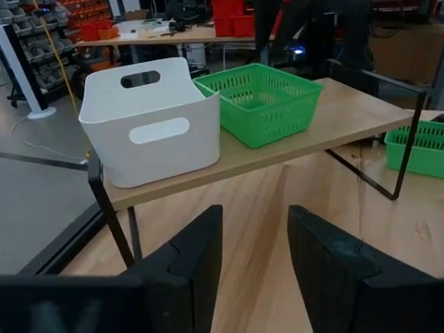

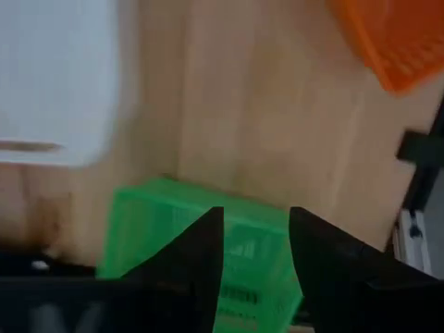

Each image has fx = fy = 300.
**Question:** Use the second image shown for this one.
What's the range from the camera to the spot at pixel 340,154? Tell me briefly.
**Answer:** Its depth is about 0.25 m.

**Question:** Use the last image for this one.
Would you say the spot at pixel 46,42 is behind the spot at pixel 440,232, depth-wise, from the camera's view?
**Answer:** Nope

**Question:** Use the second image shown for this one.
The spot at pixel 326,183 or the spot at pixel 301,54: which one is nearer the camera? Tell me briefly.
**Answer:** The spot at pixel 301,54 sits closer.

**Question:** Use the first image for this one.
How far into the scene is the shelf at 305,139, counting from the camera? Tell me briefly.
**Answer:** The depth is 0.36 m.

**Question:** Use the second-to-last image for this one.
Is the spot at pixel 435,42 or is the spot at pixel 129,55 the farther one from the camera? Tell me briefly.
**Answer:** That would be the spot at pixel 129,55.

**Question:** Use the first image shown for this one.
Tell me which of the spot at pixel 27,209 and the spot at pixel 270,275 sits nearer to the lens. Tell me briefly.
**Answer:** The spot at pixel 270,275 is closest.

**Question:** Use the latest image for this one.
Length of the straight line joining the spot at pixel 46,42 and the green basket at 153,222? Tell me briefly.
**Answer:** My estimate is 0.17 m.

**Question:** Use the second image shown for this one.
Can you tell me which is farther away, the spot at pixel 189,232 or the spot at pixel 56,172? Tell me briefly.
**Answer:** The spot at pixel 56,172, I'd say.

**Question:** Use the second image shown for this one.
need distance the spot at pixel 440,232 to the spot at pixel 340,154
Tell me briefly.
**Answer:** I get 0.13 m.

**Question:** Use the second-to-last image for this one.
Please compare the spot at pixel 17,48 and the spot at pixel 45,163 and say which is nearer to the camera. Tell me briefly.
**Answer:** The spot at pixel 45,163 is nearer the lens.

